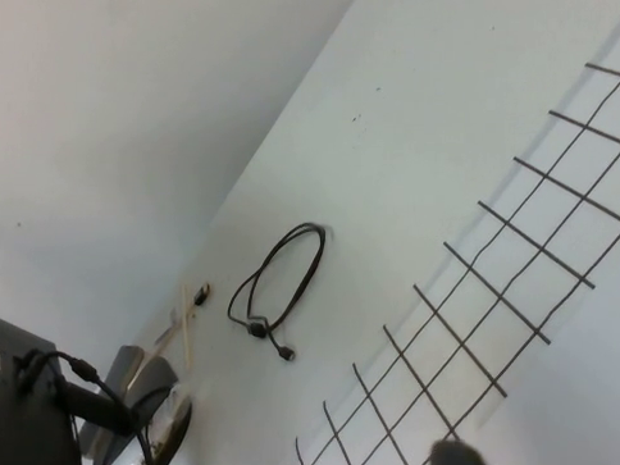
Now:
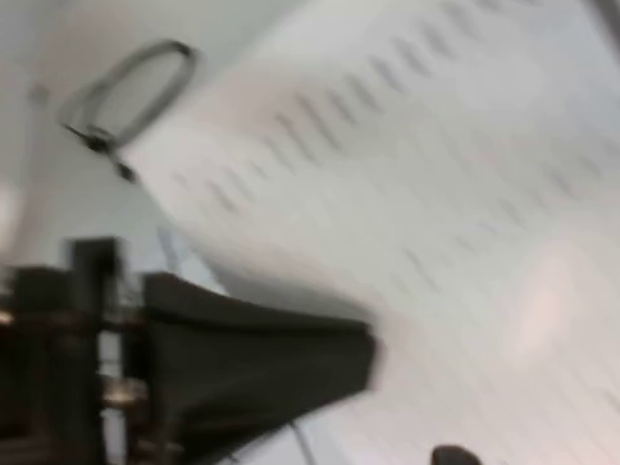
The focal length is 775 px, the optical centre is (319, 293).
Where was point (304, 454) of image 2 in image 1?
out of view
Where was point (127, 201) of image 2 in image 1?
[287, 384]
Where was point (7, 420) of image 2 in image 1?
out of view
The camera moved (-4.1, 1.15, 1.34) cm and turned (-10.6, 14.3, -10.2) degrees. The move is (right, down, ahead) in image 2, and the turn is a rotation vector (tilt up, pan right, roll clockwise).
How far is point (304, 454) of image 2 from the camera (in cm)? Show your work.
Match in image 1: out of view, so can't triangulate
Estimated depth ≈ 41.0 cm
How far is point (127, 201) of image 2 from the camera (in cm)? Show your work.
Match in image 1: (287, 384)
Lens distortion: small
Corrected for the turn = (287, 384) rotated by (10.6, -14.3, 10.2) degrees = (85, 216)
Parallax in x = 85 - 127 = -42 px
Pixels from centre = 85 - 319 = -234 px
Depth = (focal length · move right - pixels from centre · move ahead) / parallax = (775 · (-4.1) - (-234) · 1.34) / (-42) = (-3177.5 - (-313.56)) / (-42) = -2863.94 / (-42) = 68.2 cm
